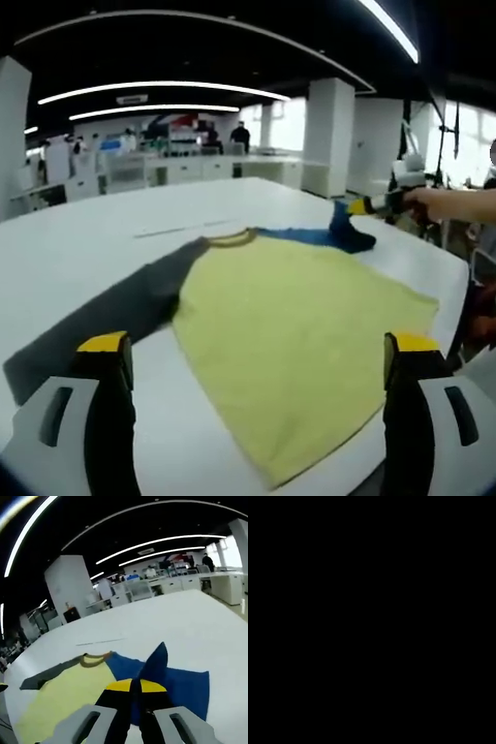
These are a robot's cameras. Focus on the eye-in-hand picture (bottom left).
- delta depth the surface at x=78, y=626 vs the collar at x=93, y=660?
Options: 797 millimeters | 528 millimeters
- 528 millimeters
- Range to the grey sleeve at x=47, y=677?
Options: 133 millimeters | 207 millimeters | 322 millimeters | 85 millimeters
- 322 millimeters
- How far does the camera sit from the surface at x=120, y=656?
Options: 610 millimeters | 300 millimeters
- 300 millimeters
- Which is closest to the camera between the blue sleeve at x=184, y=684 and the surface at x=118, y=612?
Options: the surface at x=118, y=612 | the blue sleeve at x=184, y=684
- the blue sleeve at x=184, y=684
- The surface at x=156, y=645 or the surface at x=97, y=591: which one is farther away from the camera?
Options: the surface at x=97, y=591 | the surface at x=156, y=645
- the surface at x=97, y=591
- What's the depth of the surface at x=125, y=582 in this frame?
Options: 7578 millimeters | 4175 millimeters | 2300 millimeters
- 2300 millimeters
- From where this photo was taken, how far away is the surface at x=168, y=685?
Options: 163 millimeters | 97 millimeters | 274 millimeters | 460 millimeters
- 163 millimeters
